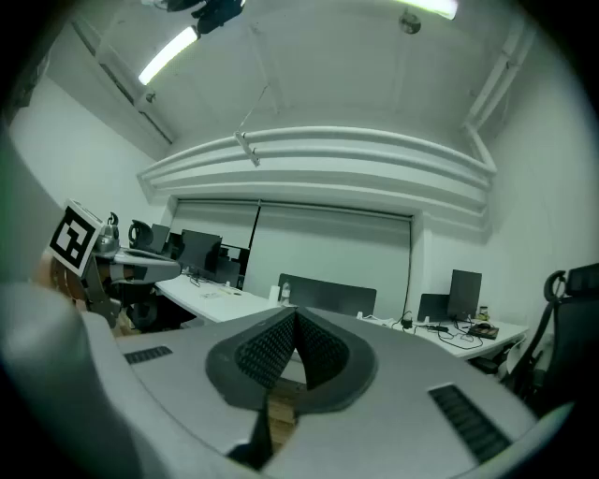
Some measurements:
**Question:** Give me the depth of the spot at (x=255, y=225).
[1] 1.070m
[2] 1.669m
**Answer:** [2] 1.669m

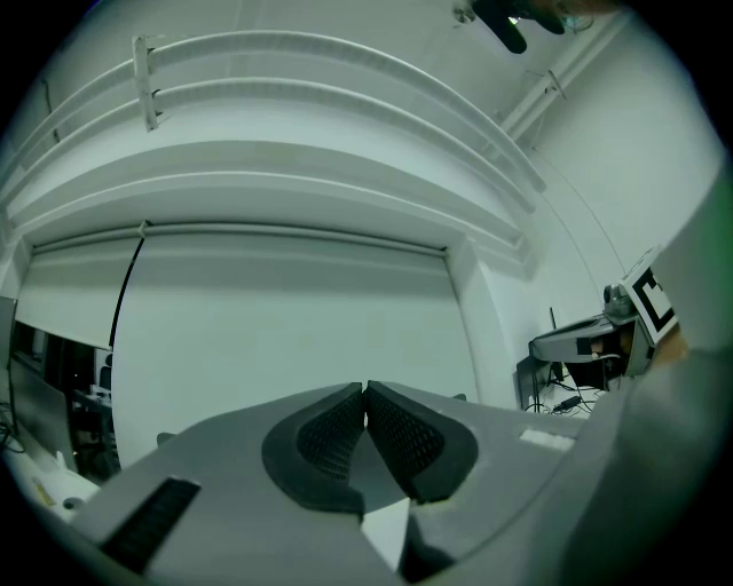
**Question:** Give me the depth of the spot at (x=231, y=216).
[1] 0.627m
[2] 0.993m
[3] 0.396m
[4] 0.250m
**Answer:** [1] 0.627m

